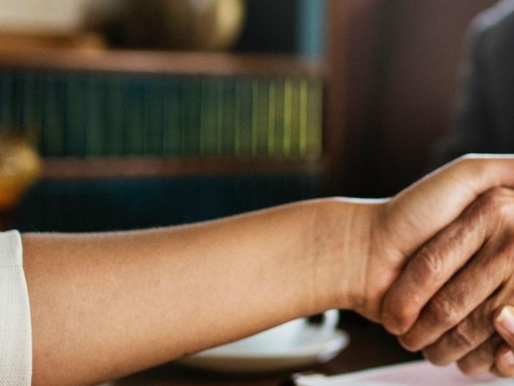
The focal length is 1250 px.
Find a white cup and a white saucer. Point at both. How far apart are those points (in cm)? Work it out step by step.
White cup: at (286, 335), depth ≈ 96.8 cm
White saucer: at (271, 357), depth ≈ 93.1 cm
Difference across the image ≈ 1.4 cm
Depth difference = 96.8 - 93.1 = 3.7 cm
Total distance = √(difference across the image² + depth difference²) = √(1.4² + 3.7²) = 4.0 cm
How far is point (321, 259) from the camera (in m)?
0.925
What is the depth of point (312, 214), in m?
0.938
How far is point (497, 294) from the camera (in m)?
0.938
